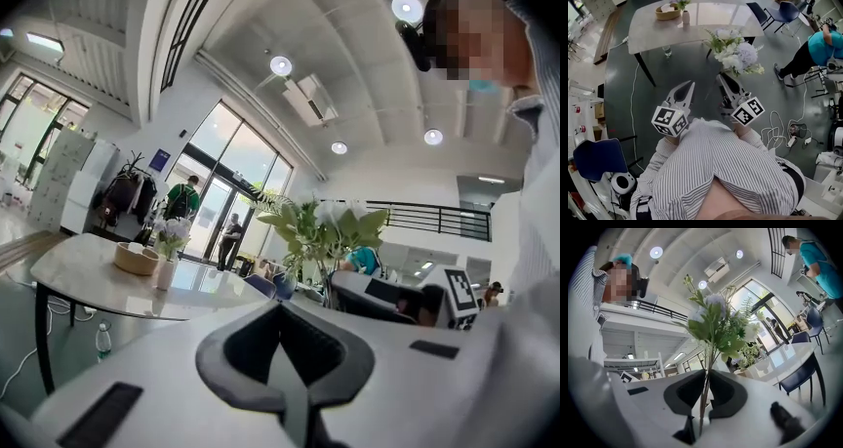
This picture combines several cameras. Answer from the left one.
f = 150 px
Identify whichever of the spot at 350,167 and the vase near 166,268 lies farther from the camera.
the spot at 350,167
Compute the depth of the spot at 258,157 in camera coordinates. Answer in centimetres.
475.1 centimetres
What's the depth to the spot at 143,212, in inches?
88.0 inches
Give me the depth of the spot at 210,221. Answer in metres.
3.877 metres
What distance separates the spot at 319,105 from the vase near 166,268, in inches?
178.3 inches
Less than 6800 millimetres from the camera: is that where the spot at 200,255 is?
yes
